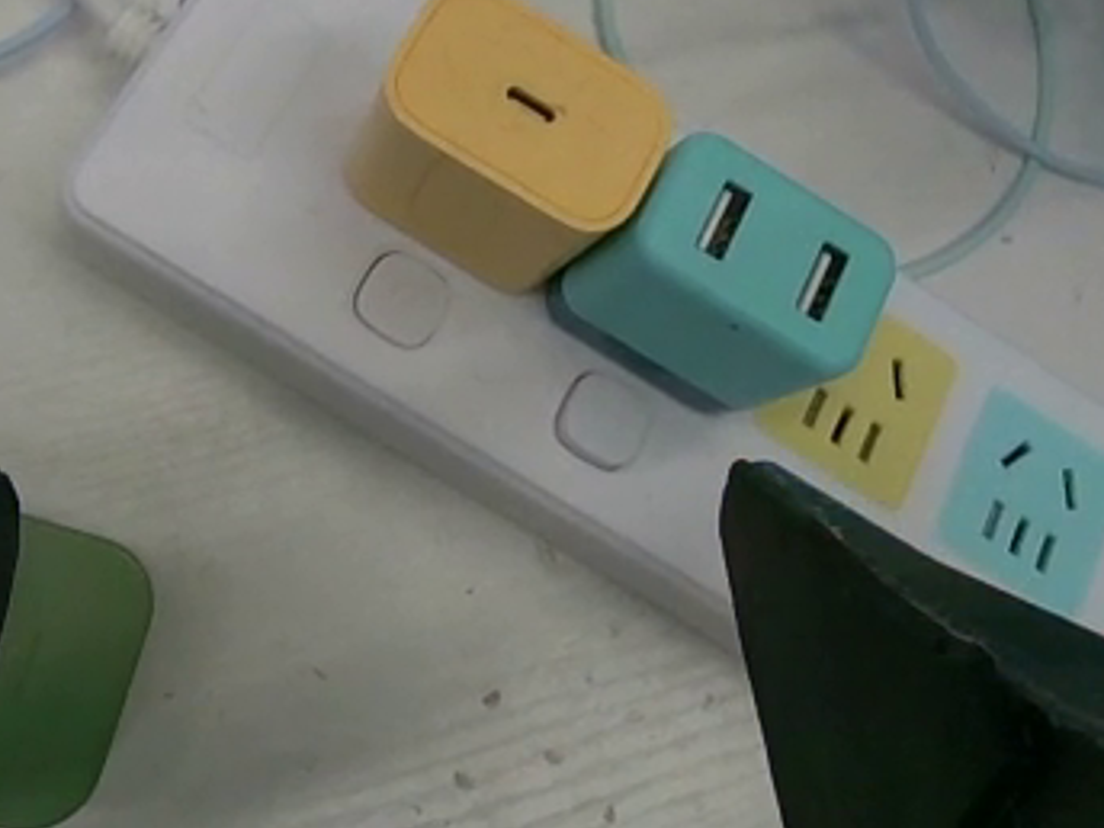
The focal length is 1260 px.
Which lies at the greater depth: the yellow plug at (508, 142) or the white power strip at (210, 190)? Answer in JSON.
=> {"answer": "white power strip"}
In three-dimensional space, how far apart are the yellow plug at (508, 142) and the white power strip at (210, 190)? [millimetres] Answer in JSON.
=> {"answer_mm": 58}
What does the yellow plug at (508, 142) measure across? [millimetres] Answer in JSON.
=> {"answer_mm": 41}
